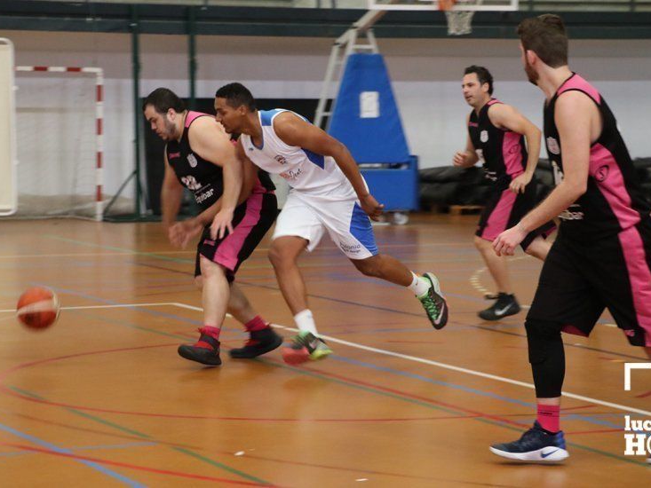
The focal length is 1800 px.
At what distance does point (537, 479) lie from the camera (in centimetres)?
714

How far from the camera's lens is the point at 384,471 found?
7309 mm

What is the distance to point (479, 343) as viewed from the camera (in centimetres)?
1226

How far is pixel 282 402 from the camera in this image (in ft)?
30.8

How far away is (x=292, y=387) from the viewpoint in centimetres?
1004

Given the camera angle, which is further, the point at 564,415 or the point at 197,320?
the point at 197,320

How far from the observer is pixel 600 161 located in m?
7.36

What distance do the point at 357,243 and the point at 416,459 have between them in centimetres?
376

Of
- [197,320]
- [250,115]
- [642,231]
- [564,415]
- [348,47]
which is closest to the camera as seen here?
[642,231]

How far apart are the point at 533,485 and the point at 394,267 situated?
15.6 ft

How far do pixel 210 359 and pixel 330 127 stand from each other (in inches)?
700

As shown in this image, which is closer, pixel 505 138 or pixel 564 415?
pixel 564 415

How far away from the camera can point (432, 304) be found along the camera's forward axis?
12212mm

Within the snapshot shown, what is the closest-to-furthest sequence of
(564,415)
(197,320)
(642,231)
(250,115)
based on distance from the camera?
(642,231) → (564,415) → (250,115) → (197,320)

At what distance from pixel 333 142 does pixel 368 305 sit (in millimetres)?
4671

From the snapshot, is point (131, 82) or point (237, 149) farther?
point (131, 82)

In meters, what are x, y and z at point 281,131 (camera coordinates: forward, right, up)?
(10.73, -0.26, 0.67)

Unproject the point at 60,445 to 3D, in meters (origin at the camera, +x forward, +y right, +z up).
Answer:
(7.96, -1.17, -0.89)

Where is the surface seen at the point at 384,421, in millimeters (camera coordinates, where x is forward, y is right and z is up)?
(8741, 285, -862)

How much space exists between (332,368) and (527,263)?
9.99 m

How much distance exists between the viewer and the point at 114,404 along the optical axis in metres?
9.34

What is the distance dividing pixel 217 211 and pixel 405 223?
18336mm

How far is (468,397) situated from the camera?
957 centimetres
